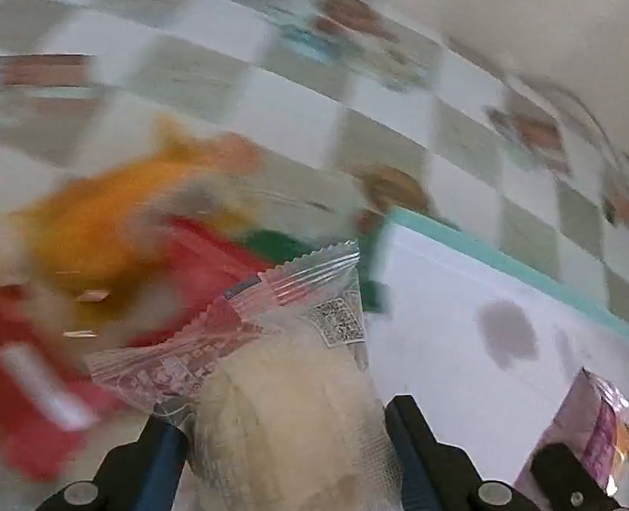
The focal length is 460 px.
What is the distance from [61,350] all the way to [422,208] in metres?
0.225

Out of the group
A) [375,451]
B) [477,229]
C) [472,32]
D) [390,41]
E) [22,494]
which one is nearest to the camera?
[375,451]

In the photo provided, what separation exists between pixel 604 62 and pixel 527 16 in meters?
0.094

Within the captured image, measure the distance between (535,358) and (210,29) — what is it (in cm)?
31.4

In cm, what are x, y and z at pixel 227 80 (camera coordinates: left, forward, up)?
(5.3, 27.5, 11.2)

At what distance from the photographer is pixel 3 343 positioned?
151mm

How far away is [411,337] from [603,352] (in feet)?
0.626

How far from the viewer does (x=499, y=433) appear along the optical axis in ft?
0.821

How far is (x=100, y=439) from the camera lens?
0.174 meters

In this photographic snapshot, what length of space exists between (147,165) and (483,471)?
0.242 meters

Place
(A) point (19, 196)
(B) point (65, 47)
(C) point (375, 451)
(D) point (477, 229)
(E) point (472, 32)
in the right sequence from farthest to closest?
1. (E) point (472, 32)
2. (D) point (477, 229)
3. (B) point (65, 47)
4. (A) point (19, 196)
5. (C) point (375, 451)

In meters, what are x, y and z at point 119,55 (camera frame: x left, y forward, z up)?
(0.120, 0.253, 0.129)

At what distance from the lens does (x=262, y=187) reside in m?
0.254

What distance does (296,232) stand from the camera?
25.1 centimetres

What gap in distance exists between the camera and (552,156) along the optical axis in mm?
378

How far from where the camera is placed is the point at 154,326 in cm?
20.5

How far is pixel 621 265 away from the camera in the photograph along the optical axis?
1.216 feet

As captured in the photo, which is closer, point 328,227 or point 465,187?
point 328,227

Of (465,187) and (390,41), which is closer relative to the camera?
(465,187)

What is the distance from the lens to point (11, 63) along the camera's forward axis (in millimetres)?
224

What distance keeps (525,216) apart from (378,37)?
7.23 inches

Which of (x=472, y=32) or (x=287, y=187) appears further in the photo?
(x=472, y=32)

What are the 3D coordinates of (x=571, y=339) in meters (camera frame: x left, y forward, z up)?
(-0.192, 0.302, -0.059)
